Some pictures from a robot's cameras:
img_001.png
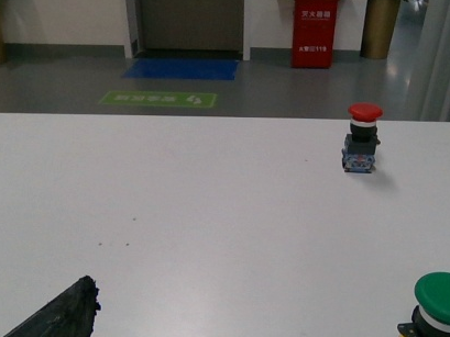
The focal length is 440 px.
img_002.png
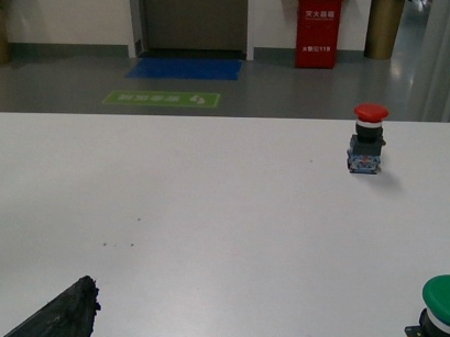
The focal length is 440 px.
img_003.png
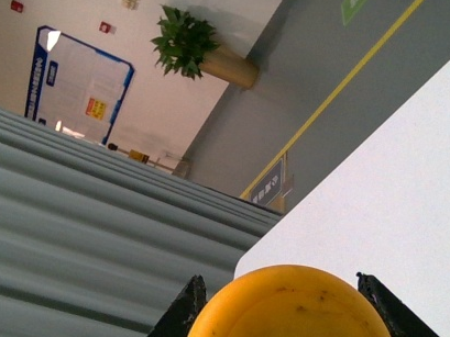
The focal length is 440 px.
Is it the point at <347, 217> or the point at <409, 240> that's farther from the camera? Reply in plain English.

The point at <347, 217> is the farther one.

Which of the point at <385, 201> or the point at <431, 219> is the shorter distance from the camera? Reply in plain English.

The point at <431, 219> is the nearer one.

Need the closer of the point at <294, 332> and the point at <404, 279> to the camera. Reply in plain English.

Closer: the point at <294, 332>

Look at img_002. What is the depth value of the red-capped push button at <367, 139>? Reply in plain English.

Its depth is about 490 millimeters.

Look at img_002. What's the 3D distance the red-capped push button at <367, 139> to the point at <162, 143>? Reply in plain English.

They're about 263 millimeters apart.

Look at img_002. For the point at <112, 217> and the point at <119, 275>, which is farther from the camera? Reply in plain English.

The point at <112, 217> is further away.

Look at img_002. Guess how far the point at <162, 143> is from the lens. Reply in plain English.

Roughly 589 millimeters from the viewpoint.

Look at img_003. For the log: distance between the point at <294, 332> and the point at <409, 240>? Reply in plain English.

Just about 407 millimeters.

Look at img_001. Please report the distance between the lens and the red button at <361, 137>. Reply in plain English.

495 millimeters or so.

